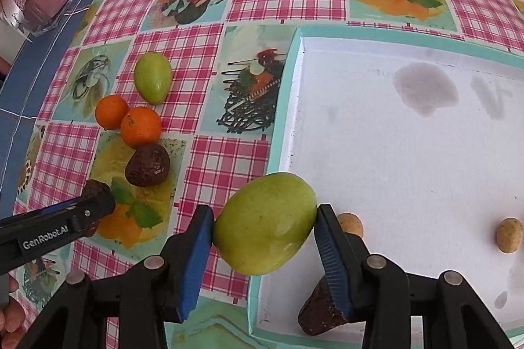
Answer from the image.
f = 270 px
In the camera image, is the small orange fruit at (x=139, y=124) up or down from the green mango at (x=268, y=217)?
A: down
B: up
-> B
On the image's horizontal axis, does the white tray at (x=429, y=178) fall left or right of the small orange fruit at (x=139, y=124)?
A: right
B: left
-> A
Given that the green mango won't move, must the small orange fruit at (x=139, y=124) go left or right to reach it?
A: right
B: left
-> A
